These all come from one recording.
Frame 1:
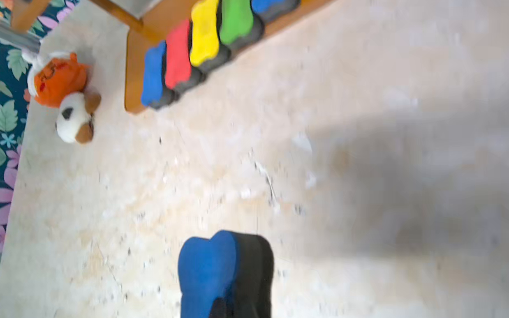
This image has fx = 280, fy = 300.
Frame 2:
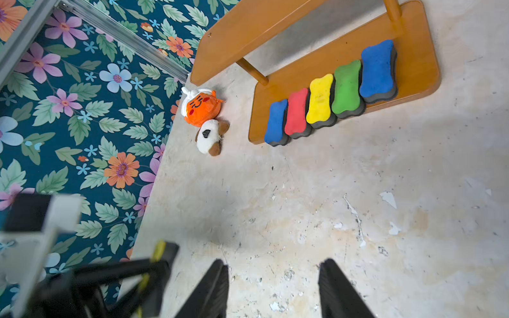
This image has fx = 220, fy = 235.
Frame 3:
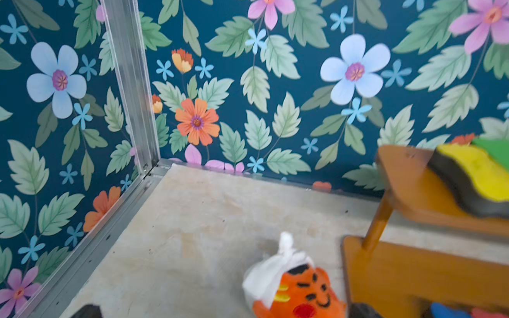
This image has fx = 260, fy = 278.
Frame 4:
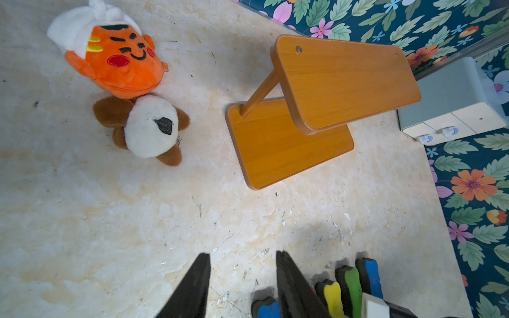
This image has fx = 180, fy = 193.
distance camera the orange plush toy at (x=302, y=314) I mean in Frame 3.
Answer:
Roughly 227 mm from the viewpoint.
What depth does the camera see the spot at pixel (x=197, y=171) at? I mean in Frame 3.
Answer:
Estimated at 485 mm.
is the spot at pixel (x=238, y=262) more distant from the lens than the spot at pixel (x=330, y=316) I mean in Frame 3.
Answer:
Yes
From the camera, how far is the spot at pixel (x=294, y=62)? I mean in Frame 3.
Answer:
Estimated at 387 mm.
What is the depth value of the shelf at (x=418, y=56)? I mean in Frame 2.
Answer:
Maybe 233 mm.
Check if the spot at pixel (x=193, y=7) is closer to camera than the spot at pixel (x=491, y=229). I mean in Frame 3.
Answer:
No
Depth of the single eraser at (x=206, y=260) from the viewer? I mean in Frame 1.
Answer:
Estimated at 95 mm.
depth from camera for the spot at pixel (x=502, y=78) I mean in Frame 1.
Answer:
It's 171 mm away.
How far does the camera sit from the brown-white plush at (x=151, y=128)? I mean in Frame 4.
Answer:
It's roughly 207 mm from the lens.
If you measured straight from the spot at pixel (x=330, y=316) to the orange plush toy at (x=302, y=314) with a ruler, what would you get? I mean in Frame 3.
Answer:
The distance is about 26 mm.
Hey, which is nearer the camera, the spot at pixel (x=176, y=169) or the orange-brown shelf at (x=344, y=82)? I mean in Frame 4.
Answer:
Going with the orange-brown shelf at (x=344, y=82).
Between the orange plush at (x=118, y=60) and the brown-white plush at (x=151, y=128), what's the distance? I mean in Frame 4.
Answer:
Roughly 72 mm.
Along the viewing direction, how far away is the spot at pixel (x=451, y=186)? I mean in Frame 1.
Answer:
173 mm.
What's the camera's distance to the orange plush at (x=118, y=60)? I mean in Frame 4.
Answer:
That's 187 mm.
